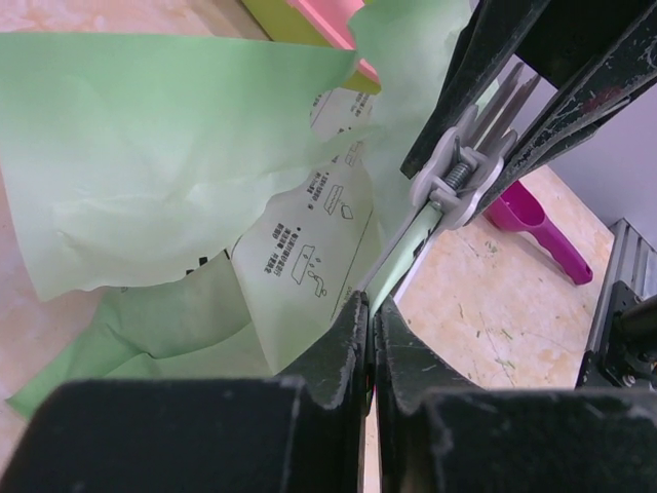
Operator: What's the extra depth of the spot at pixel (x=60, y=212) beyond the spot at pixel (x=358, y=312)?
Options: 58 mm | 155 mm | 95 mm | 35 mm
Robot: 35 mm
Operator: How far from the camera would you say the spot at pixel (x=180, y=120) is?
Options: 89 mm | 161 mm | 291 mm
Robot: 161 mm
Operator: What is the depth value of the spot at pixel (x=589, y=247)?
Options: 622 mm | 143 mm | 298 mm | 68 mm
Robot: 622 mm
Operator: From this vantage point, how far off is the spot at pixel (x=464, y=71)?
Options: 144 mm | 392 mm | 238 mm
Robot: 144 mm
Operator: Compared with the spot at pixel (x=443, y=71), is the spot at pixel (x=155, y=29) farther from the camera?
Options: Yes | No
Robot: Yes
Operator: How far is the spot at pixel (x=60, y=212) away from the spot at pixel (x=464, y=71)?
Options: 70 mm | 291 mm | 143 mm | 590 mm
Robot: 143 mm
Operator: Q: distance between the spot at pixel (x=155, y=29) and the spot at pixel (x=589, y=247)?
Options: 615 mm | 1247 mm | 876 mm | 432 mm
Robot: 615 mm
